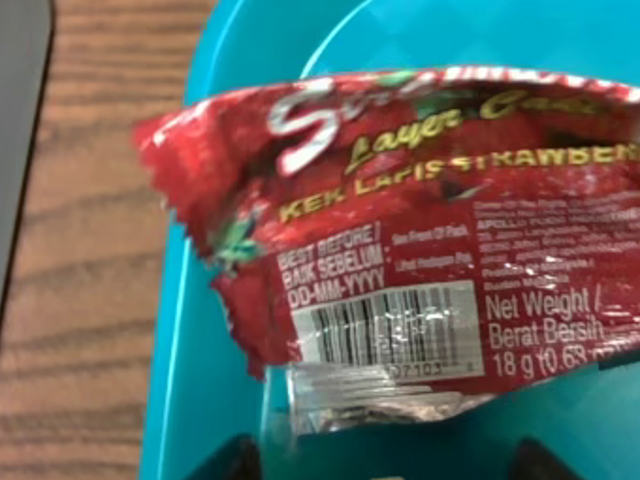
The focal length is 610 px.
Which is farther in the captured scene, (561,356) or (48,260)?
(48,260)

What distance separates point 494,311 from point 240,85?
6.5cm

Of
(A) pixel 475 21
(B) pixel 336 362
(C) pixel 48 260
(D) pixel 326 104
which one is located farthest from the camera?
(C) pixel 48 260

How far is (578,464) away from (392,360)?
4.0 cm

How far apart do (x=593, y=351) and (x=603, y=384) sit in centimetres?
1.3

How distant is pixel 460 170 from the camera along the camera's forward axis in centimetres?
9.0

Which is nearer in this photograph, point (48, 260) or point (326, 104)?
point (326, 104)

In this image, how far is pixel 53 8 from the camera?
0.511 ft

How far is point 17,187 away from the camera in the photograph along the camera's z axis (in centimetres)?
14.6

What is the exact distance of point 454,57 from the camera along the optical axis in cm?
12.3

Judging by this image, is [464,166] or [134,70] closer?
[464,166]

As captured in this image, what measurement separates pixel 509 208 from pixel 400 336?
2.7cm

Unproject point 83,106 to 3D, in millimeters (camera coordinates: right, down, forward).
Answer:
(-55, -31, 149)

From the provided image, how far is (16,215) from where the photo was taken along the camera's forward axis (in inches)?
5.81

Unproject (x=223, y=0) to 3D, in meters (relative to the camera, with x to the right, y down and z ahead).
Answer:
(-0.018, -0.046, 0.120)

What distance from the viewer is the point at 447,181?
0.298ft

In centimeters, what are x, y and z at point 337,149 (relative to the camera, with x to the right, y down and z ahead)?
(0.3, -1.2, 8.5)

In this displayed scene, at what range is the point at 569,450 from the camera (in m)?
0.104

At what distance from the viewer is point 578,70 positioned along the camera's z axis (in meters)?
0.115

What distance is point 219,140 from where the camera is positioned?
8.0 cm

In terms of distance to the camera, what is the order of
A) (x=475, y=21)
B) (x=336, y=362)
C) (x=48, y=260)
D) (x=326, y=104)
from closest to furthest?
(x=326, y=104)
(x=336, y=362)
(x=475, y=21)
(x=48, y=260)

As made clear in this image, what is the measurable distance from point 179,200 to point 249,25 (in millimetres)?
52
